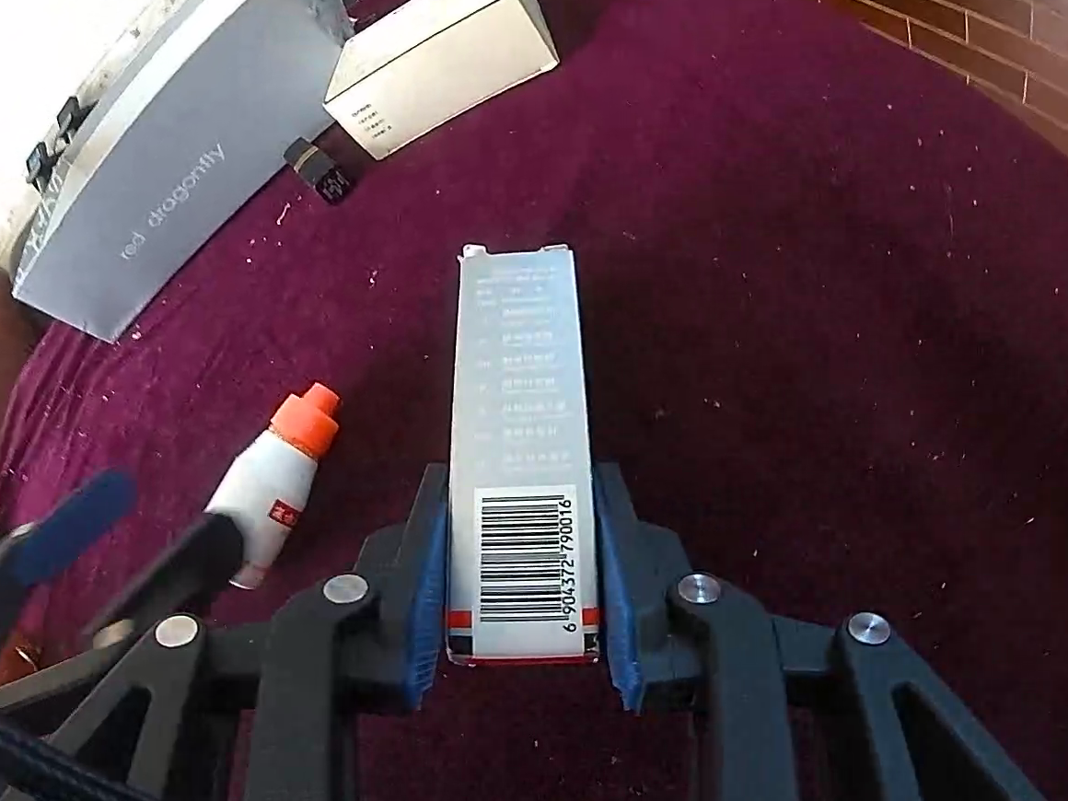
The depth of the barcode is 4 inches.
The white box seen at 465,40 has a depth from the camera of 8 inches.
